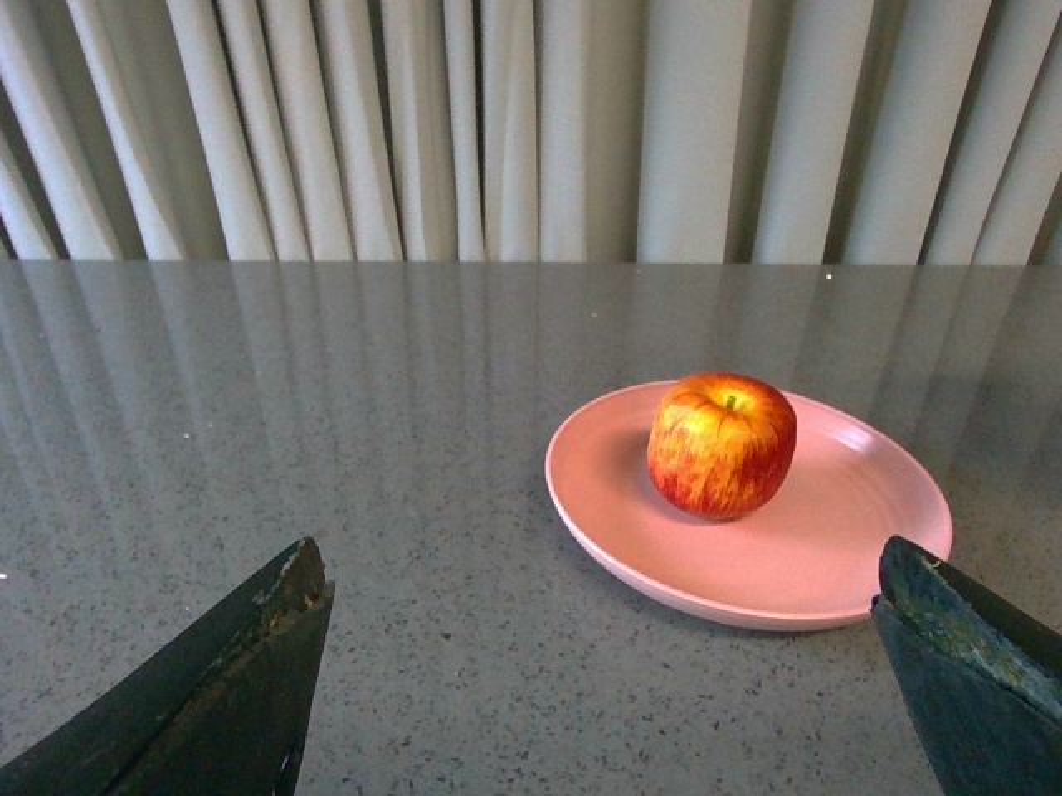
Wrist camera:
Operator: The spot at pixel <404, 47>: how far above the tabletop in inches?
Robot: 8.2
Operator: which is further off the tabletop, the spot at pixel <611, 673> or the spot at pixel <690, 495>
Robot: spot at pixel <690, 495>
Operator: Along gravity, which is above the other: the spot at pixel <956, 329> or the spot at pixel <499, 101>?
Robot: spot at pixel <499, 101>
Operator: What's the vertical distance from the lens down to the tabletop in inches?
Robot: 8.6
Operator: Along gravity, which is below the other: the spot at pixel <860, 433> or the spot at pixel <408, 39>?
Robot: spot at pixel <860, 433>
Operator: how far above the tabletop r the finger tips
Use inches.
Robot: 5.9
